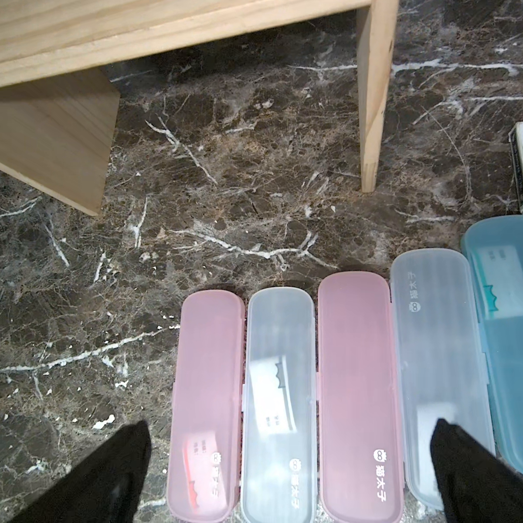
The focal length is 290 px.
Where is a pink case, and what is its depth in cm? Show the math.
Position in the image: (361, 467)
Edges: (319, 398), (397, 396)
Span in the image = √((397 − 319)² + (398 − 396)²) = 78 px
Actual span ≈ 7.5 cm
Depth = focal length × actual span / span in the image = 290 × 7.5 / 78 = 27.9 cm
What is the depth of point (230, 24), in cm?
16.8
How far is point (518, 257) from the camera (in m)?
0.283
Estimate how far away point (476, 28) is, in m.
0.365
